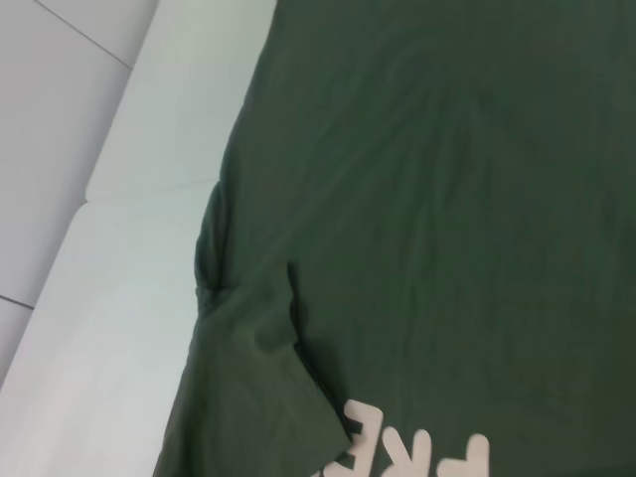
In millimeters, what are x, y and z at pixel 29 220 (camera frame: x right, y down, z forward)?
(-405, -29, 837)

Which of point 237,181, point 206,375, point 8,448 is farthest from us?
point 8,448

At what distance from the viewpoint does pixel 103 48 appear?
0.92 metres

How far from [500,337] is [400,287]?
0.08m

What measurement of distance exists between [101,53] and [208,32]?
0.21m

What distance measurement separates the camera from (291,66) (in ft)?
2.06

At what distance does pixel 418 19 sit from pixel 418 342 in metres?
0.29

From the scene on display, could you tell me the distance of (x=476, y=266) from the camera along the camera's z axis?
15.05 inches

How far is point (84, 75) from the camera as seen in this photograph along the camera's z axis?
89.8 cm

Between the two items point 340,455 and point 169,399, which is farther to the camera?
point 169,399

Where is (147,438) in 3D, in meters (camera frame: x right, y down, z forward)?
(-0.157, 0.176, 0.540)

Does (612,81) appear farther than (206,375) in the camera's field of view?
No

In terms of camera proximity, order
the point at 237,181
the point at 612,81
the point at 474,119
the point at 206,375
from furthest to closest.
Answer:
the point at 237,181
the point at 206,375
the point at 474,119
the point at 612,81

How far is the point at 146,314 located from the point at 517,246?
1.314 ft

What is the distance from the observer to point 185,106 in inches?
30.06

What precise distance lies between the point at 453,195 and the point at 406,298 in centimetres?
7.9

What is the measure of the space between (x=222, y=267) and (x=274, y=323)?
4.08 inches

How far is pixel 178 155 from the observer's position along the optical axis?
722 mm

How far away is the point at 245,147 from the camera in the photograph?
61.9cm

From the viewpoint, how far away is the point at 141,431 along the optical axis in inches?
21.63

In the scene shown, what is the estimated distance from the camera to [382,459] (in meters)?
0.37

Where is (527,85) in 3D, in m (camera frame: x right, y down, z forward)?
(0.139, -0.106, 0.414)

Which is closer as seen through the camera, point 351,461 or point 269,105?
point 351,461
